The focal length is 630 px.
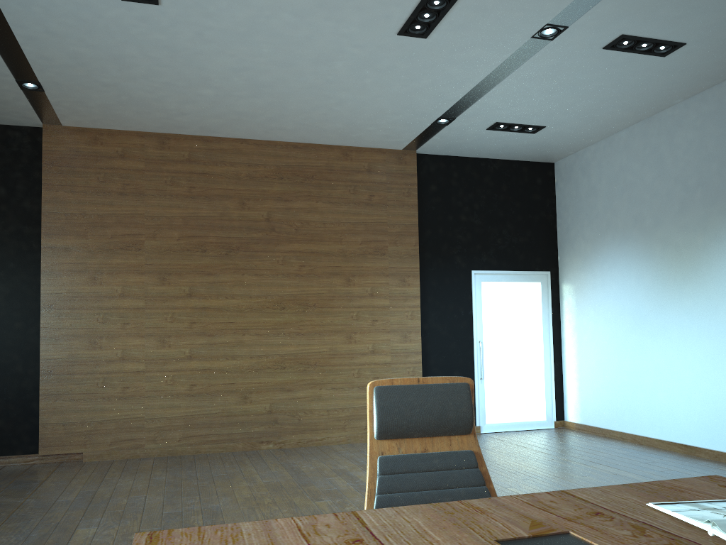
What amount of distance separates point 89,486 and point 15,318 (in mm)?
2320

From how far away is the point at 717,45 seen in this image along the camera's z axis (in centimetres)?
538

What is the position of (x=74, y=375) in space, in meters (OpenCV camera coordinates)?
(-3.16, 0.81, 6.88)

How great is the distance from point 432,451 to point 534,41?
4.24m

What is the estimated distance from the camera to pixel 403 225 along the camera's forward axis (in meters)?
8.09

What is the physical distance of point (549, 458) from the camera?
6.53 m

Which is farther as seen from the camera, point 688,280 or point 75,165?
point 75,165

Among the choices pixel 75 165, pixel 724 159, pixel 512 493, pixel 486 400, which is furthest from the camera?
pixel 486 400

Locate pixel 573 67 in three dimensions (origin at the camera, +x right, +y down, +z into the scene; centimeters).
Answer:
(193, -214, 575)

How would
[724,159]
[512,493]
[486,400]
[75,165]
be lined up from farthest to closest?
[486,400], [75,165], [724,159], [512,493]

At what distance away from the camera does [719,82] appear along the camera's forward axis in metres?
6.18

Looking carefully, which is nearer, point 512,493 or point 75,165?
point 512,493

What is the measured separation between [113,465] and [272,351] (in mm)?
2118

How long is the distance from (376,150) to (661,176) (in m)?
3.36

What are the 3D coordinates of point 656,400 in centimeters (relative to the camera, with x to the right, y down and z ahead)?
(328, 111, 702)

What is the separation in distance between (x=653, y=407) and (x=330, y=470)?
3.73m

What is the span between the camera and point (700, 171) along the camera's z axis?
642cm

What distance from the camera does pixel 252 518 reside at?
451 centimetres

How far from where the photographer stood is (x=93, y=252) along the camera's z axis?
7.01 metres

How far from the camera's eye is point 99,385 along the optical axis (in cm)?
694

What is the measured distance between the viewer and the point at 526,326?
8636mm

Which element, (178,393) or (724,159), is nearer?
(724,159)

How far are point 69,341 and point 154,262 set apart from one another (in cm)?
125
